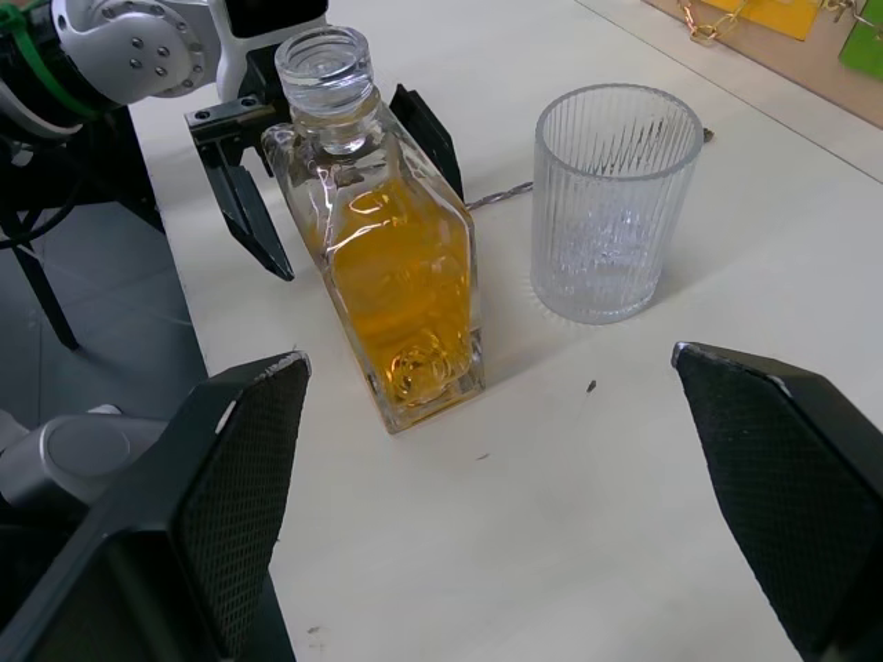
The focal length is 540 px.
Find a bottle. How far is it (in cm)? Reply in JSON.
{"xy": [388, 233], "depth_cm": 17.4}
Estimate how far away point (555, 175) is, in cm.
22.1
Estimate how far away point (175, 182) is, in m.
0.369
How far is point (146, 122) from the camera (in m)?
0.416
